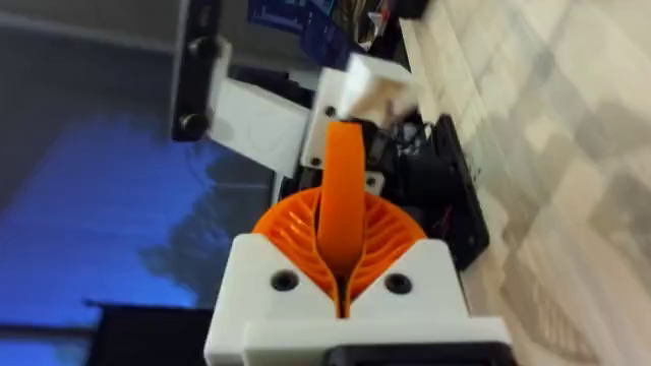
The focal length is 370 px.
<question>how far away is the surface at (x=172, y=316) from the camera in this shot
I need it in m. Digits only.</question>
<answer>1.58</answer>
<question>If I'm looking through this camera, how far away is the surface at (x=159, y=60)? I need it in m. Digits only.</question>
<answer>2.86</answer>
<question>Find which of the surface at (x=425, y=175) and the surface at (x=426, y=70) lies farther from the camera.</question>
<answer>surface at (x=426, y=70)</answer>
